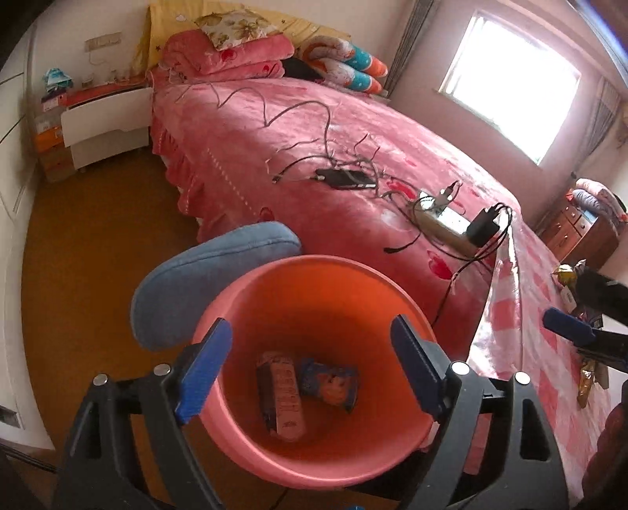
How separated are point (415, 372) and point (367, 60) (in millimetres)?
2160

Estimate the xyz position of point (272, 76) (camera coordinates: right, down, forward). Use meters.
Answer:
(-0.235, -1.104, 1.166)

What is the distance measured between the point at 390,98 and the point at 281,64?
1.862 m

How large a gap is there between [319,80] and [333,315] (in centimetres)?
180.7

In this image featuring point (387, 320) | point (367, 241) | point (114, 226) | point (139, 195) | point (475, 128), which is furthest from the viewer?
point (475, 128)

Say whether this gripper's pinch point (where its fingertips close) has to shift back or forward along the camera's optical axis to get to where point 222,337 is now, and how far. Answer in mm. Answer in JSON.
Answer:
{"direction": "back", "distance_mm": 28}

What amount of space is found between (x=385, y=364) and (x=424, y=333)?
0.069m

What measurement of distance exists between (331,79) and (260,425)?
196.8 centimetres

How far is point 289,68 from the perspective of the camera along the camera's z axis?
1274 mm

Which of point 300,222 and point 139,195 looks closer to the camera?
point 300,222

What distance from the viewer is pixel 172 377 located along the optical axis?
6.6 cm

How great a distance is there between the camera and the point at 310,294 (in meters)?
0.262

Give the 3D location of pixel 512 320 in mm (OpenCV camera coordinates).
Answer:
(207, 66, 175)

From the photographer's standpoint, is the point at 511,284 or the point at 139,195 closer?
the point at 511,284

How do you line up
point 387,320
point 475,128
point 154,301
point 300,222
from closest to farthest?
point 154,301 < point 387,320 < point 300,222 < point 475,128

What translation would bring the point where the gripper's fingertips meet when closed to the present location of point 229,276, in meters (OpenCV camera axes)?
(-0.090, -0.013, 0.126)

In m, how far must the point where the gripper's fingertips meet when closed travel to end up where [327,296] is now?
0.139

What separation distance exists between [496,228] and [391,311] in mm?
303

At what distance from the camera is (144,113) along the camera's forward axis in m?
0.833

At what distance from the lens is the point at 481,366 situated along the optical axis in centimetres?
14.0

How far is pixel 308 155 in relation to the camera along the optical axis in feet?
1.562

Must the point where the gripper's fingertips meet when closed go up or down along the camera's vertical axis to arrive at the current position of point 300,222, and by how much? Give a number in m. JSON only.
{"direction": "up", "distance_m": 0.089}

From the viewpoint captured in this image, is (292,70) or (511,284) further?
(292,70)

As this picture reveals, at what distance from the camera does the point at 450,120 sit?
6.779 ft

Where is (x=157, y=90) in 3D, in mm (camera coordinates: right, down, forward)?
(-763, -829, 799)

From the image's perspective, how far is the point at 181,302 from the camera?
0.225m

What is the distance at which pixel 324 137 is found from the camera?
60.6 centimetres
